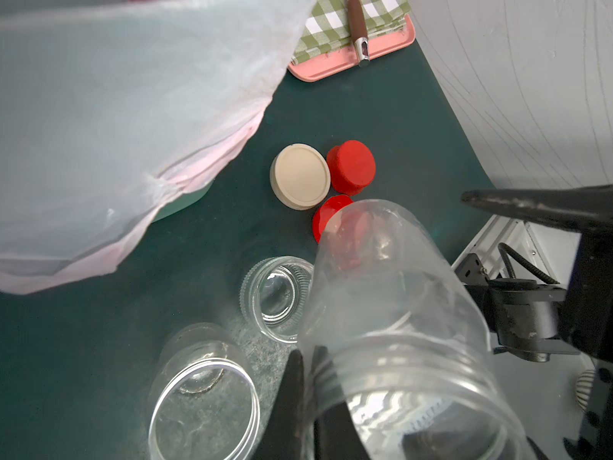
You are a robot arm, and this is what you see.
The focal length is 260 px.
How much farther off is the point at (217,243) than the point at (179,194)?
approx. 7.4 inches
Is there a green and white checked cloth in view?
Yes, near the top
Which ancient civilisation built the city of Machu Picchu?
The Inca
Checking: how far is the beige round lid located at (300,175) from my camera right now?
approx. 12.8 inches
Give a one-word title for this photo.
Jars
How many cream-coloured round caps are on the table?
Just one
